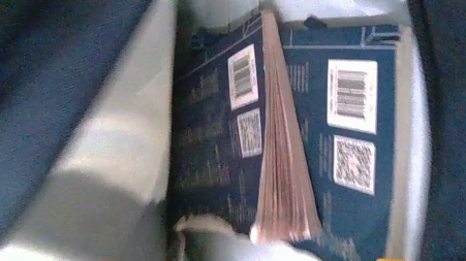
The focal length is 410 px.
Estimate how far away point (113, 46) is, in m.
0.175
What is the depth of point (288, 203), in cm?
22.1
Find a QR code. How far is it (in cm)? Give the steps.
Position in the image: (353, 154)
Edges: (353, 188), (355, 140)
Apparent size = sqrt((355 - 353)^2 + (188 - 140)^2) = 48 px
Physical size: about 2.4 cm
Distance from the camera = focal length * physical size / apparent size = 410 * 2.4 / 48 = 20.5 cm
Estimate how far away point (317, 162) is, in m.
0.218
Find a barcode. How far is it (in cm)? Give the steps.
Position in the image: (243, 80)
Edges: (240, 50), (244, 104)
Apparent size = sqrt((244 - 240)^2 + (104 - 50)^2) = 54 px
Physical size: about 3.2 cm
Distance from the camera = focal length * physical size / apparent size = 410 * 3.2 / 54 = 24.3 cm
